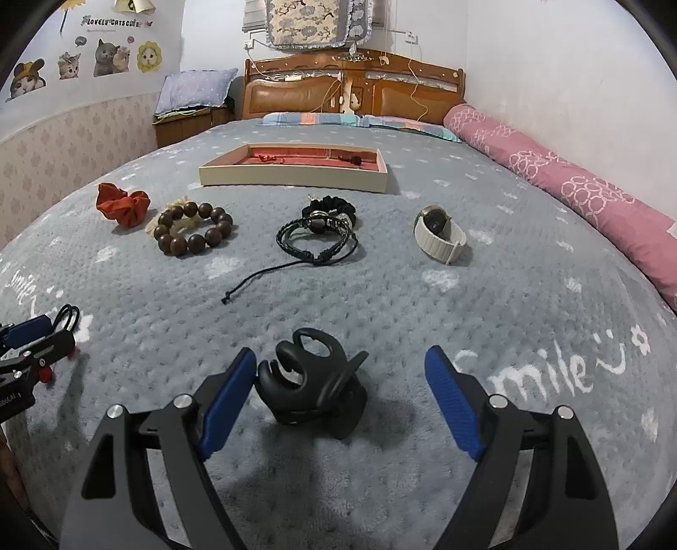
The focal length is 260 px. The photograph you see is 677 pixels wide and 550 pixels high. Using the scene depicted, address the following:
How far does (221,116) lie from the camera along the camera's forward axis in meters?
1.593

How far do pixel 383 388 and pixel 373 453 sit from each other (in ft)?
0.130

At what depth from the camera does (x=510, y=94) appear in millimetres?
1008

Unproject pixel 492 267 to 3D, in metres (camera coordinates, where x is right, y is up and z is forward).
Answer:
(0.163, 0.011, 0.244)

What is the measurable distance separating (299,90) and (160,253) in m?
1.967

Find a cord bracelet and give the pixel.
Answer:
(317, 246)

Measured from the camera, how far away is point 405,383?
0.139 m

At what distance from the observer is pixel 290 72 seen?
5.240 feet

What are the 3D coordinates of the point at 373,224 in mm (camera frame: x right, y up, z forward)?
(40, 64, 308)

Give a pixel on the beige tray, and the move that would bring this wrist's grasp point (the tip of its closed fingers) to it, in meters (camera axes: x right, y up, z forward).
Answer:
[292, 176], offset (-0.077, 0.200, 0.266)

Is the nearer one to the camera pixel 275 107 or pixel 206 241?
pixel 206 241

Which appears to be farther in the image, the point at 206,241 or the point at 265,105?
the point at 265,105

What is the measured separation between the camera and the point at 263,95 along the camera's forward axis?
1625 millimetres

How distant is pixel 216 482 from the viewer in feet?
0.273

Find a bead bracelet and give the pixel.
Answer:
(192, 232)

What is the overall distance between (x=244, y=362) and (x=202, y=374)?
55mm

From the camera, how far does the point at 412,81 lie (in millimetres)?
1587

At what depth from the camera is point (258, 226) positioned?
0.948 feet

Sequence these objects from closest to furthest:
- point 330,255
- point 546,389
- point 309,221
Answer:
1. point 546,389
2. point 330,255
3. point 309,221

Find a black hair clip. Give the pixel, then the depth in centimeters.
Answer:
(311, 383), 10.2 centimeters

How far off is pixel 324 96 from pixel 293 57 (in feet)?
1.653

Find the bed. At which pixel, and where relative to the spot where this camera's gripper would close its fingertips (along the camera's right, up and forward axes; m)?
(529, 305), offset (0.172, 0.011, 0.062)

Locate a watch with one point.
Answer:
(441, 232)
